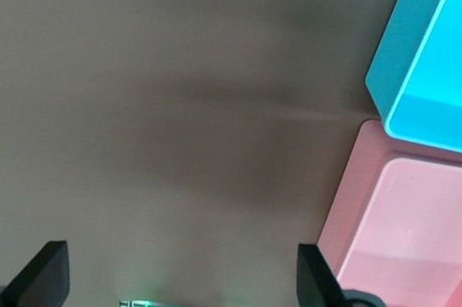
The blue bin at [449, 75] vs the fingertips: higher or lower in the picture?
The blue bin at [449, 75] is higher in the picture.
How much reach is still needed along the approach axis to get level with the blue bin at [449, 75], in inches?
To be level with the blue bin at [449, 75], the gripper must still advance 10.5 inches.
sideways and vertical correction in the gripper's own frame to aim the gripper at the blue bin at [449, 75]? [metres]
To center the blue bin at [449, 75] on the tool axis, the gripper moves 0.273 metres to the right and 0.069 metres up.
